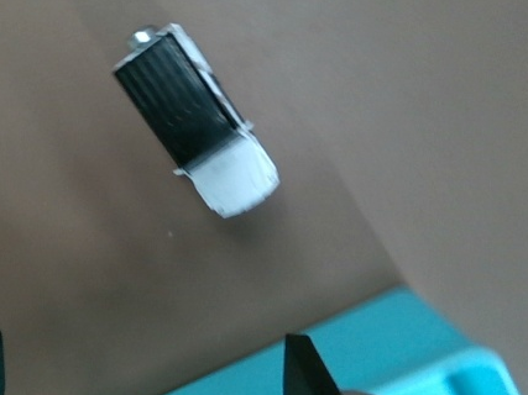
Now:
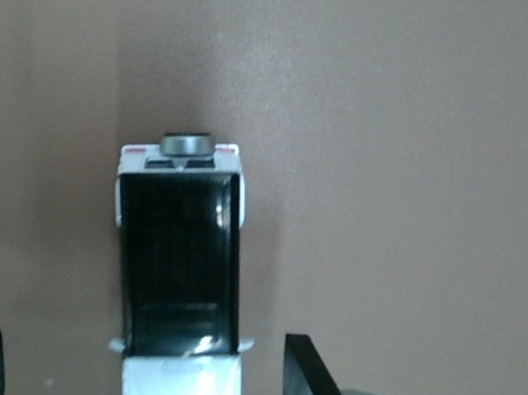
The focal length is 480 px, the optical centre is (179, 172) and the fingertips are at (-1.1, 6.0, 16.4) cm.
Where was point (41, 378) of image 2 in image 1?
[164, 231]
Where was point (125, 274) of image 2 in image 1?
[151, 125]
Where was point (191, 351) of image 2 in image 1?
[218, 146]
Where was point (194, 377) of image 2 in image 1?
[233, 163]
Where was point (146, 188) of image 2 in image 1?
[128, 71]
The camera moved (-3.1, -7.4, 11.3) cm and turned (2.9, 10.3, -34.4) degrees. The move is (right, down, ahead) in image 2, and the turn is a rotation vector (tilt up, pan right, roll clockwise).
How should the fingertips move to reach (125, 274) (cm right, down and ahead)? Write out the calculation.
Match in image 1: (151, 125)
Lens distortion: small
Corrected for the turn = (151, 125) rotated by (-2.9, -10.3, 34.4) degrees = (93, 114)
Disparity in y = 114 - 274 = -160 px
Pixels from centre = 114 - 172 = -58 px
Depth = (focal length × move down - pixels from centre × move ahead) / disparity = (480 × (-7.4) - (-58) × 11.3) / (-160) = (-3552 - (-655.4)) / (-160) = -2896.6 / (-160) = 18.1 cm
Right of the camera = (x - centre x) × depth / focal length = (125 - 179) × 18.1 / 480 = -2.0 cm
Down from the camera = (y - centre y) × depth / focal length = (274 - 172) × 18.1 / 480 = 3.8 cm
Offset = (right, down, depth) - fingertips = (-2.0, 3.8, 18.1) - (-1.1, 6.0, 16.4) = (-0.9, -2.2, 1.7) cm
Between the fingers? no
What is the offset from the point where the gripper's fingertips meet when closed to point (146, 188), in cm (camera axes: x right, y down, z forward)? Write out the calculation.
Match in image 1: (128, 71)
Lens distortion: small
Corrected for the turn = (128, 71) rotated by (-2.9, -10.3, 34.4) degrees = (105, 56)
Disparity in y = 56 - 188 = -132 px
Pixels from centre = 56 - 172 = -116 px
Depth = (focal length × move down - pixels from centre × move ahead) / disparity = (480 × (-7.4) - (-116) × 11.3) / (-132) = (-3552 - (-1310.8)) / (-132) = -2241.2 / (-132) = 17.0 cm
Right of the camera = (x - centre x) × depth / focal length = (146 - 179) × 17.0 / 480 = -1.2 cm
Down from the camera = (y - centre y) × depth / focal length = (188 - 172) × 17.0 / 480 = 0.6 cm
Offset = (right, down, depth) - fingertips = (-1.2, 0.6, 17.0) - (-1.1, 6.0, 16.4) = (-0.1, -5.4, 0.6) cm
Between the fingers? no
